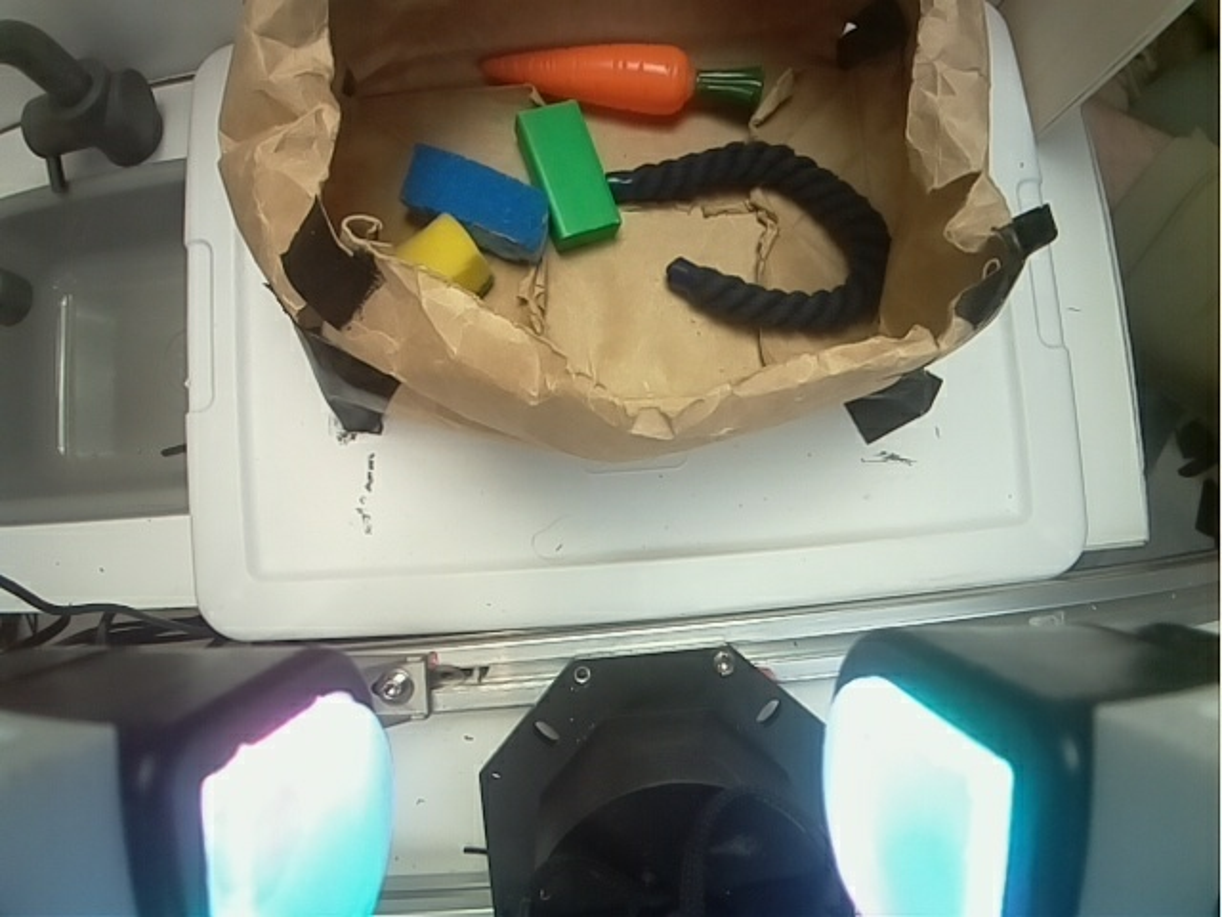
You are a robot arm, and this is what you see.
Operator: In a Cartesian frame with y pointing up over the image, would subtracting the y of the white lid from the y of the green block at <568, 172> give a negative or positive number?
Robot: Positive.
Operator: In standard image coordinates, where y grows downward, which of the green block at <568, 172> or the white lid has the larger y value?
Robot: The white lid.
